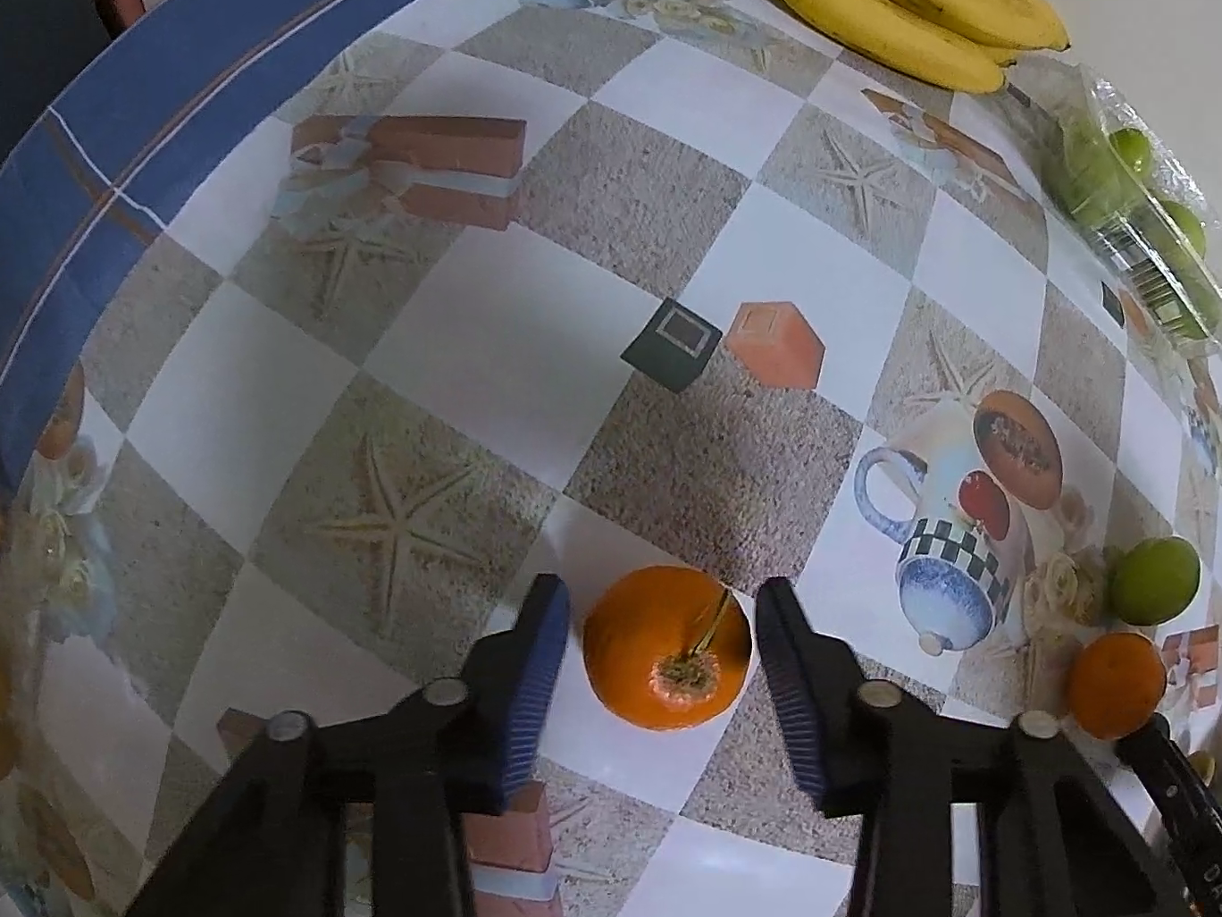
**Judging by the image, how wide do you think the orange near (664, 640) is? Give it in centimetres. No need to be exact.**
3

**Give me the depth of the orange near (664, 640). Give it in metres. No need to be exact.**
0.10

